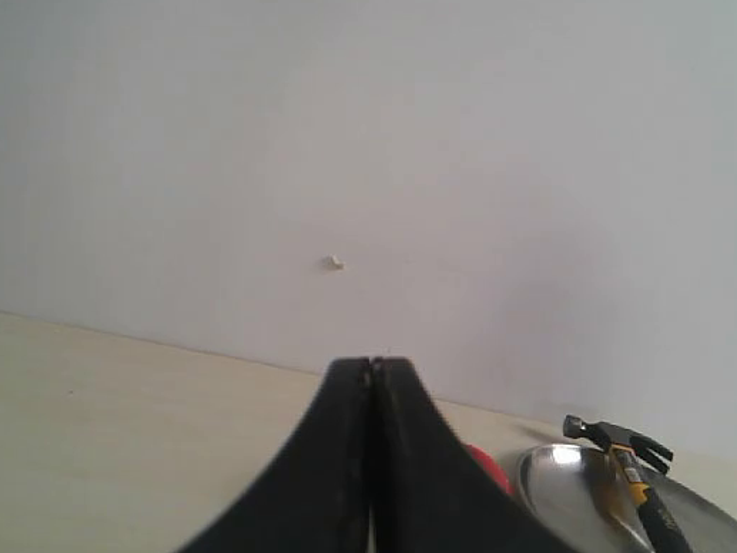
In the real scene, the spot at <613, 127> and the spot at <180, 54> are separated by 16.2in, point to point.
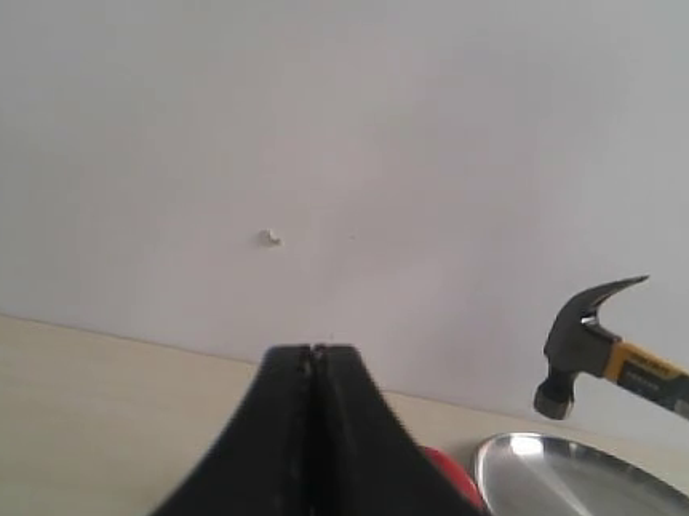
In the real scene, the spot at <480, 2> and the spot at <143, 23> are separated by 10.7in, point to point.
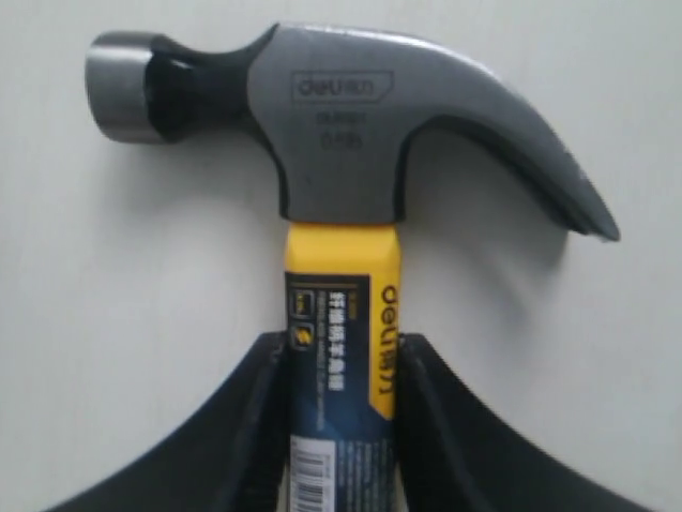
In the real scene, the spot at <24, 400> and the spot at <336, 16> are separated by 4.6in, point to point.
